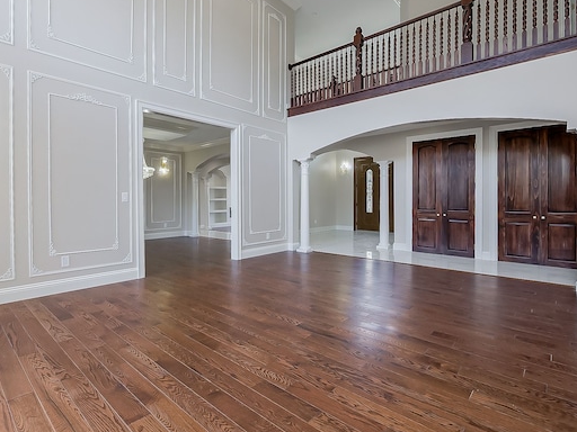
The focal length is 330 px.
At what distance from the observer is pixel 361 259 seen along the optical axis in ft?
20.5

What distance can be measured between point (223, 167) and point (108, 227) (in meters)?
7.15

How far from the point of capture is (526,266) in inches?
224

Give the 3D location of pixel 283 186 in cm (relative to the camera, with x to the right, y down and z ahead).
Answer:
(-13, -65, 705)

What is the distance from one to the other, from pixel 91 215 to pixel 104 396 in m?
2.88

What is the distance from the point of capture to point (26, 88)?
342 centimetres

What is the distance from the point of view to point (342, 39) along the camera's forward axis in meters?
9.17

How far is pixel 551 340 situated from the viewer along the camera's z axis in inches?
107

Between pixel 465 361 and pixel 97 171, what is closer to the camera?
pixel 465 361

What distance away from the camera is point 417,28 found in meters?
6.70

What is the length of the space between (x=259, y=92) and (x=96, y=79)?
125 inches

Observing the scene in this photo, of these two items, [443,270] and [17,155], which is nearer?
[17,155]

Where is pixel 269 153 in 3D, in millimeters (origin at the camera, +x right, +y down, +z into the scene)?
(-407, -1291, 6723)

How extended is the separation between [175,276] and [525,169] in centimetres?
604

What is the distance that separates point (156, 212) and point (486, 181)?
8.40 meters

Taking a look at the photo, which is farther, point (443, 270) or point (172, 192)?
point (172, 192)

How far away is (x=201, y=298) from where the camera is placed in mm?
3643

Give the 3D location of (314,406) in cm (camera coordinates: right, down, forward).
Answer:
(13, 101, 174)

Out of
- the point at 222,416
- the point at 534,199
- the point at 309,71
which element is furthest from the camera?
the point at 309,71

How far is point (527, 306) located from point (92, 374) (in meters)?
4.00

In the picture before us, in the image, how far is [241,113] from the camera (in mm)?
6074

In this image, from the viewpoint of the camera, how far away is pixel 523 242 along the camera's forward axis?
591cm

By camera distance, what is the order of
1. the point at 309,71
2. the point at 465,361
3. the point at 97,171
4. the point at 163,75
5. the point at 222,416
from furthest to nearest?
the point at 309,71
the point at 163,75
the point at 97,171
the point at 465,361
the point at 222,416
